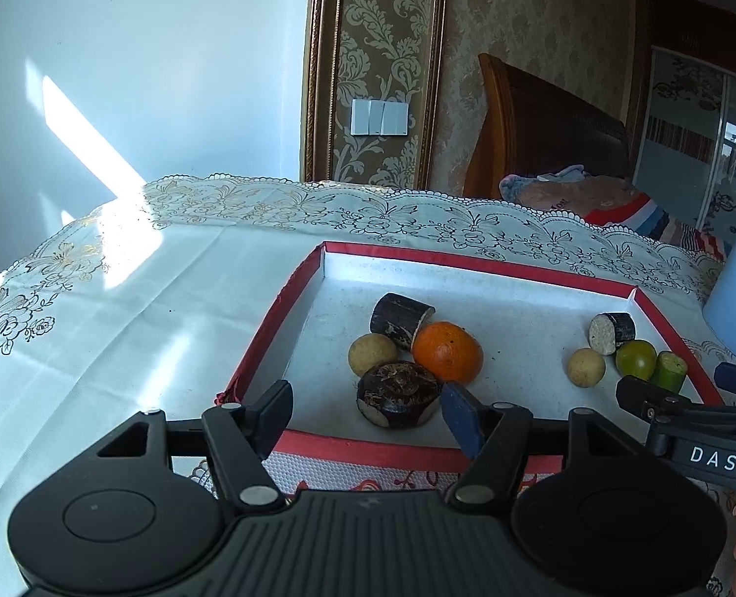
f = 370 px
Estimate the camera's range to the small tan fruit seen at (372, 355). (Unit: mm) 212 millimetres
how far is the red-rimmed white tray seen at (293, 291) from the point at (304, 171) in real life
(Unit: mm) 600 millimetres
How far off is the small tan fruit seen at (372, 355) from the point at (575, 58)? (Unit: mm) 1905 millimetres
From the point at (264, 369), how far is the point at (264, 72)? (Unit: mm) 721 millimetres
